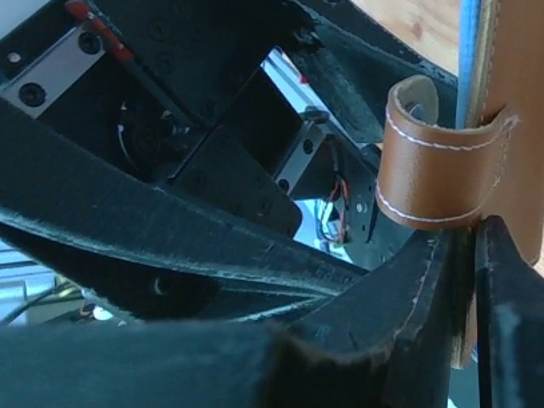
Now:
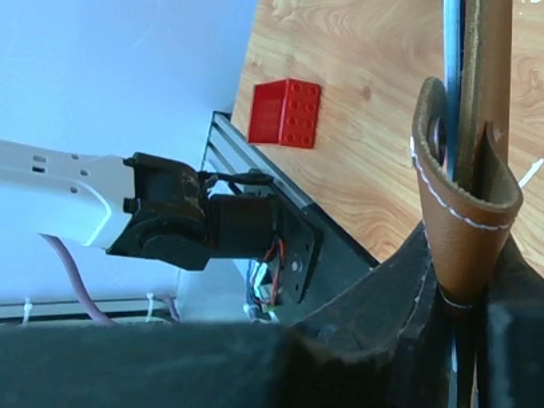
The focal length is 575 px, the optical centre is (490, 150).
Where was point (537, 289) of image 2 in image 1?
on the gripper
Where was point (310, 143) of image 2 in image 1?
hidden
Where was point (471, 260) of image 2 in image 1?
on the gripper
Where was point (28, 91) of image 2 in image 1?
hidden
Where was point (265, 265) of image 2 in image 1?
[331, 204]
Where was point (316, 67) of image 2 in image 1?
[361, 0]
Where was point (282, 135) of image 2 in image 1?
hidden
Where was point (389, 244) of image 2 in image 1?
hidden
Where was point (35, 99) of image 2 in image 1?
hidden
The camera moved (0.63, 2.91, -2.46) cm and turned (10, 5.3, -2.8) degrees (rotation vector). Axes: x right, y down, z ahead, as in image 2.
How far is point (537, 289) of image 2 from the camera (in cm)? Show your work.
In image 1: it moves with the camera, so can't triangulate
Depth ≈ 9.2 cm
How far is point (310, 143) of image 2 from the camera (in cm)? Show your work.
In image 1: hidden, so can't triangulate
Depth ≈ 55.2 cm
